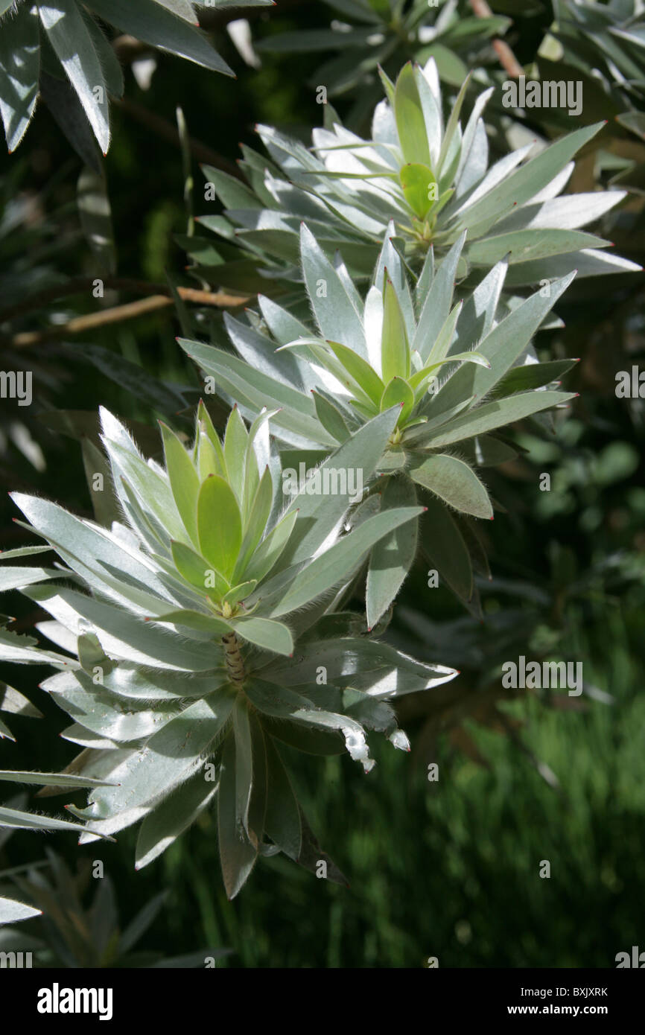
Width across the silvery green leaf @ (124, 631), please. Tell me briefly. The silvery green leaf @ (124, 631): about 2.5 cm.
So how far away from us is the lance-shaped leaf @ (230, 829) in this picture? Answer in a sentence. I'd say 78.2 cm.
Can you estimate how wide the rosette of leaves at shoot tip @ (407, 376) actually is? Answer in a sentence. I'd estimate 19.7 cm.
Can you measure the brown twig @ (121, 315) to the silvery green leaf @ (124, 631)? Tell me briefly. Straight line: 47.9 cm.
